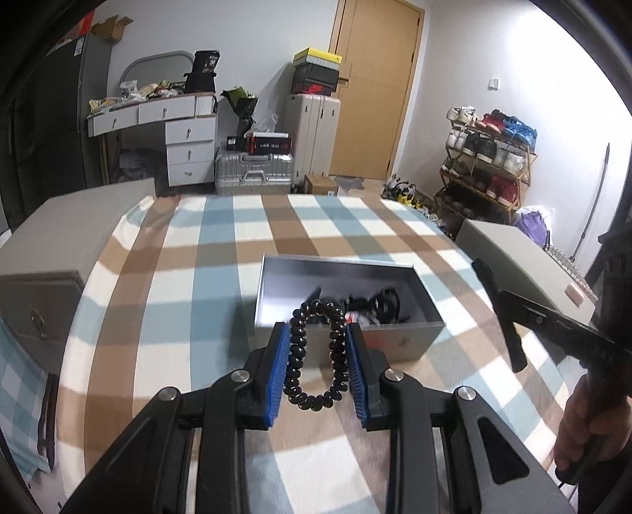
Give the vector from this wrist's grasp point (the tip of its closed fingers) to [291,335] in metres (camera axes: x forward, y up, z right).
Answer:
(-0.007, 0.001, -0.013)

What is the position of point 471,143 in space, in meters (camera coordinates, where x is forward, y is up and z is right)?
(1.175, 0.815, 0.998)

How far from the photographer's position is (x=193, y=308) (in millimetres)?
262

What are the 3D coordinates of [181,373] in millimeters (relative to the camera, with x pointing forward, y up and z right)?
(196, -100, -131)

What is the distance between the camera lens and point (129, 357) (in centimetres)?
18.9

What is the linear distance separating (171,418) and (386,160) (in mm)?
2677

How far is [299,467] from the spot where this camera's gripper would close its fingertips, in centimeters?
12.6

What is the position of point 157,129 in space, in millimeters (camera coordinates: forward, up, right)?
(1350, 1089, -1236)

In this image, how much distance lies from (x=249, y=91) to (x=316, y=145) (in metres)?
0.786

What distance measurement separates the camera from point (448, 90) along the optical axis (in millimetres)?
1484

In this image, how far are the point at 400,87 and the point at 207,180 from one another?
2.004m

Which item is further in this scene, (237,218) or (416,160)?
(416,160)

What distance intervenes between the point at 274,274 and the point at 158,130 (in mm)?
1946

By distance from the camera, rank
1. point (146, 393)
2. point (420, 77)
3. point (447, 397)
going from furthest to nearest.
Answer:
point (420, 77) > point (146, 393) > point (447, 397)

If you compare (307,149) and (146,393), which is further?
(307,149)

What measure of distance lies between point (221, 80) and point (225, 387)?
2.128m

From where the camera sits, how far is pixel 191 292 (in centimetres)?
28.1

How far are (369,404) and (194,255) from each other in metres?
0.344

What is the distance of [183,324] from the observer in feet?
0.790

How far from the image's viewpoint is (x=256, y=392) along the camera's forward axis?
0.071m

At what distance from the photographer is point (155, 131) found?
4.444ft

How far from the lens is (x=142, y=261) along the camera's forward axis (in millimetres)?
306

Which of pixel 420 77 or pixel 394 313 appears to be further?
pixel 420 77

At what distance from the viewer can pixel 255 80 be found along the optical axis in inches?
57.58

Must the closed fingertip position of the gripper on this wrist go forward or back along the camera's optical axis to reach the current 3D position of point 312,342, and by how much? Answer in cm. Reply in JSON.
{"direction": "forward", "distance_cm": 7.2}

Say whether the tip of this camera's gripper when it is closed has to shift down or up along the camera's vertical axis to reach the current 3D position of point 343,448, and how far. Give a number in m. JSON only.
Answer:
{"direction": "down", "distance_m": 0.117}

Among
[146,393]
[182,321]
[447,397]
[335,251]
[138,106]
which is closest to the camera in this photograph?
[447,397]
